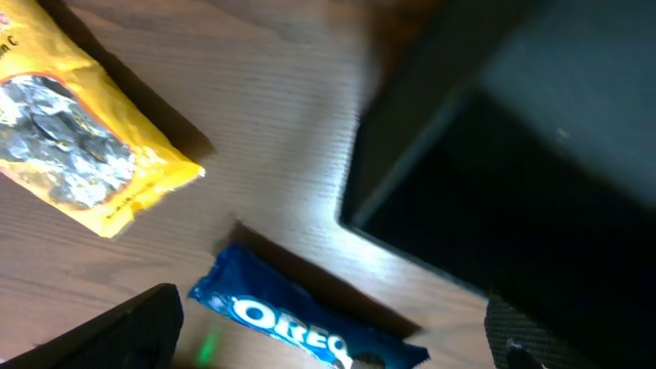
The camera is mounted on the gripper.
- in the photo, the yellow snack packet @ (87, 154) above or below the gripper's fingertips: above
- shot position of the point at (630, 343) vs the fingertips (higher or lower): lower
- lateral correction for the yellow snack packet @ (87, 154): left
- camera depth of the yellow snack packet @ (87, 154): 7 inches
